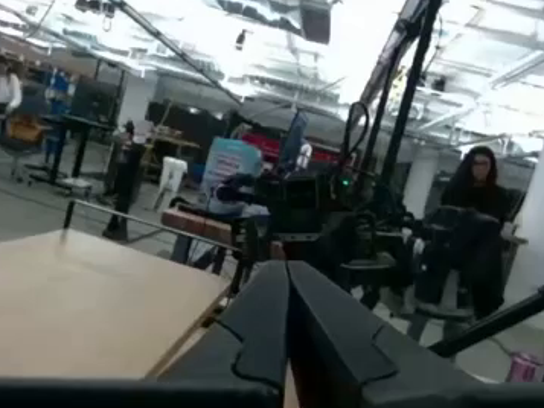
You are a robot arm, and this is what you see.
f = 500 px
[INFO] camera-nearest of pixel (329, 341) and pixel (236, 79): pixel (329, 341)
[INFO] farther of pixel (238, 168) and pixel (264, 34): pixel (264, 34)
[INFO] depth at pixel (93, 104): 5.0 meters
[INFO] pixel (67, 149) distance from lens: 5.2 meters
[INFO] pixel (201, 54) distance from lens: 4.9 meters
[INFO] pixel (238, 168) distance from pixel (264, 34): 3.1 meters
